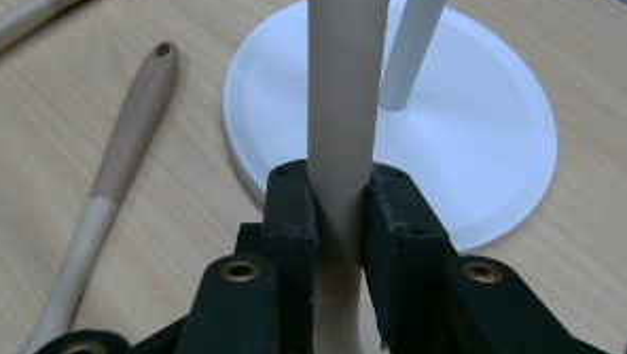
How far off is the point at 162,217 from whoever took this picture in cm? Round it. 25 cm
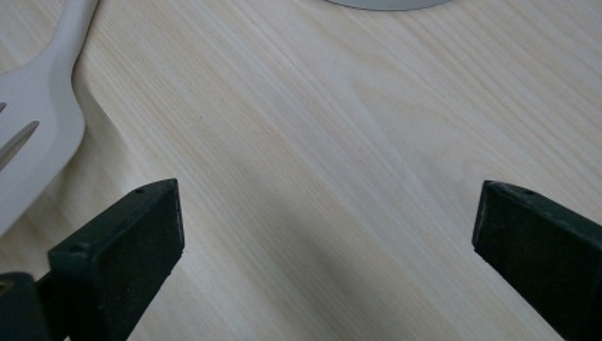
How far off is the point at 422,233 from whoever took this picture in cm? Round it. 16 cm
